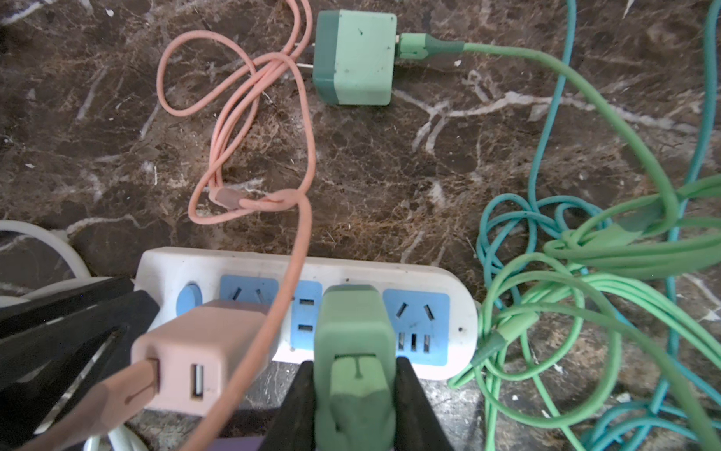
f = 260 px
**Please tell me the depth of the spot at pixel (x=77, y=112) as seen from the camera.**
The camera is 18.7 cm from the spot at pixel (x=77, y=112).

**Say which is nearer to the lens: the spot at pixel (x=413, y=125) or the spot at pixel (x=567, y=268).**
That would be the spot at pixel (x=567, y=268).

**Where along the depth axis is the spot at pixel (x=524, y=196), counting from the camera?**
The camera is 15.7 cm from the spot at pixel (x=524, y=196).

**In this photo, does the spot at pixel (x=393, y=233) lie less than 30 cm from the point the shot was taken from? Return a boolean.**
true

